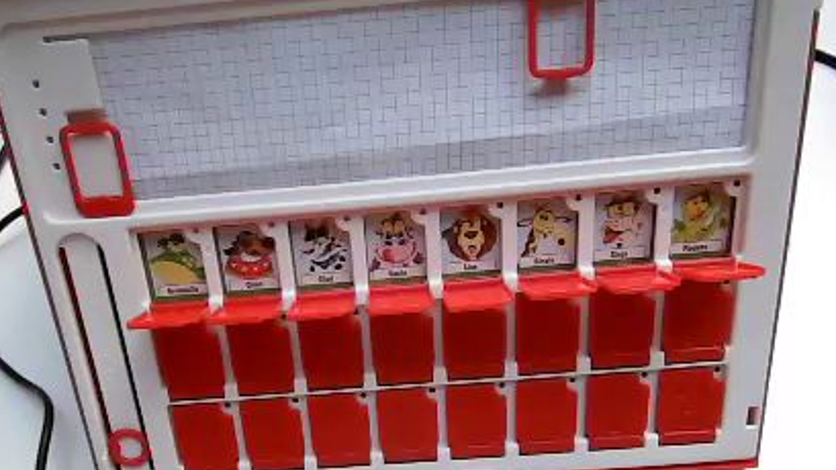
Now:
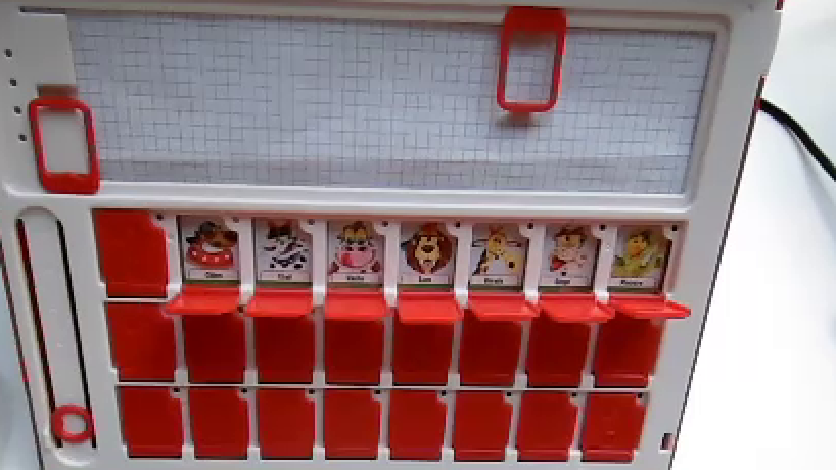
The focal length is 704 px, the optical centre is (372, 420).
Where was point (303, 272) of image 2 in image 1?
[344, 272]
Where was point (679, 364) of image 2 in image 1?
[758, 330]
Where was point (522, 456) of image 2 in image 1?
[593, 445]
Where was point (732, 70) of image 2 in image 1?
[782, 8]
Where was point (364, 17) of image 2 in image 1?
[383, 1]
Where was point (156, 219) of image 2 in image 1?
[192, 233]
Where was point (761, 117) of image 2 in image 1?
[819, 66]
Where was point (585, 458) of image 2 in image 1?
[663, 442]
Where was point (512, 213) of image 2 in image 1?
[556, 186]
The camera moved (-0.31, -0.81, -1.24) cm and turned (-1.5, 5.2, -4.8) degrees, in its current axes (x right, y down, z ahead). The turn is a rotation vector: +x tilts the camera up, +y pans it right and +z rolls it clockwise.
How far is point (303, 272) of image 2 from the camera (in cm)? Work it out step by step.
Match in image 1: (344, 272)
Lens distortion: small
Without the rotation = (344, 272) rotated by (1.5, -5.2, 4.8) degrees = (293, 247)
Shift in y = 247 − 272 = -25 px
Pixels from centre = 247 − 420 = -173 px
Depth = (focal length × move down − pixels from centre × move ahead) / shift = (704 × (-0.81) − (-173) × (-1.24)) / (-25) = (-570.24 − 214.52) / (-25) = -784.76 / (-25) = 31.4 cm
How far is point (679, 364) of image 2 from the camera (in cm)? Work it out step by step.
Match in image 1: (758, 330)
Lens distortion: small
Without the rotation = (758, 330) rotated by (1.5, -5.2, 4.8) degrees = (686, 344)
Shift in y = 344 − 364 = -20 px
Pixels from centre = 344 − 420 = -76 px
Depth = (focal length × move down − pixels from centre × move ahead) / shift = (704 × (-0.81) − (-76) × (-1.24)) / (-20) = (-570.24 − 94.24) / (-20) = -664.48 / (-20) = 33.2 cm
